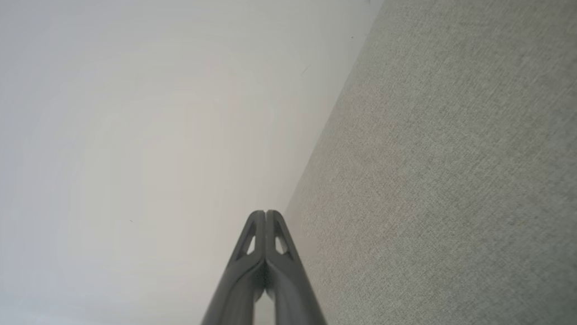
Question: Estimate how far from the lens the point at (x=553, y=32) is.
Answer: Approximately 143 mm.

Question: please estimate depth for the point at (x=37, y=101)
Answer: I'd say 536 mm.

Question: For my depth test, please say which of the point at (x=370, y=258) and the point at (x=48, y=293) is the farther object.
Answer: The point at (x=48, y=293), it's more distant.

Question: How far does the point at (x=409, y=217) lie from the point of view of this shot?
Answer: It's 203 mm away.

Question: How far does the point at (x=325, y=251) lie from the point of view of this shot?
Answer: 295 mm.

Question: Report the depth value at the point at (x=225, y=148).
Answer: About 652 mm from the camera.

